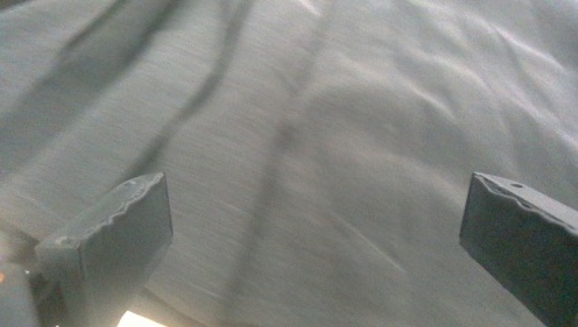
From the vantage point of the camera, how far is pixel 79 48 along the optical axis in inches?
9.55

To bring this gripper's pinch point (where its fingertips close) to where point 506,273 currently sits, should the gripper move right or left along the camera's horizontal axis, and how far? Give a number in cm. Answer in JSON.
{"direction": "right", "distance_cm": 4.4}

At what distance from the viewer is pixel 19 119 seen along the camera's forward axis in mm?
210

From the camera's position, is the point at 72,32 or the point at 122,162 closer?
the point at 122,162

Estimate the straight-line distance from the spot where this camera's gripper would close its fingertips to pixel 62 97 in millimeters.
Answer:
215

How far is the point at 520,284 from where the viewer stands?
0.224ft

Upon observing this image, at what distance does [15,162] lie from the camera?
0.639 feet

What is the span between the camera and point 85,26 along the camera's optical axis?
0.834ft

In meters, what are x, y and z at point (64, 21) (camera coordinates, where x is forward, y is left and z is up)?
(0.257, 0.196, 0.124)

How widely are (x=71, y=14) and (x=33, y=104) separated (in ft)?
0.325

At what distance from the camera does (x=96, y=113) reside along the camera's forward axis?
0.705 ft

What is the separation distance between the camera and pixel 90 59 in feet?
0.780

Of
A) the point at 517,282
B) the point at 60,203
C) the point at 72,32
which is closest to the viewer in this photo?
the point at 517,282

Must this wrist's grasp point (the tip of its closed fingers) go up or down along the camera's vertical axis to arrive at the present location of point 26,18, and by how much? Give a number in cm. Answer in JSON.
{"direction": "up", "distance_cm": 13.3}

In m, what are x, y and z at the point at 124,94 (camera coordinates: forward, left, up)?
(0.223, 0.124, 0.052)

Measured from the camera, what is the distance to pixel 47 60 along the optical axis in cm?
23.6

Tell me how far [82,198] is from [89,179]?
0.53 inches

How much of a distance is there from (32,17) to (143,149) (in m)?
0.181

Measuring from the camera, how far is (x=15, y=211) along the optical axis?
0.592 ft

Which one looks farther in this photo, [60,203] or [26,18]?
[26,18]

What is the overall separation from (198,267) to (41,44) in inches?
9.15

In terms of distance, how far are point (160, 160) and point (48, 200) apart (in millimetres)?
71

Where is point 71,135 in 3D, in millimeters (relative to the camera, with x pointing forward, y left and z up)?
(206, 152, 19)

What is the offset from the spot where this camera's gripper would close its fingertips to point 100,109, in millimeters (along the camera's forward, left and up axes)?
(104, 147, 46)

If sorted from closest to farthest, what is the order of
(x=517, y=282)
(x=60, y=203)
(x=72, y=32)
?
(x=517, y=282), (x=60, y=203), (x=72, y=32)
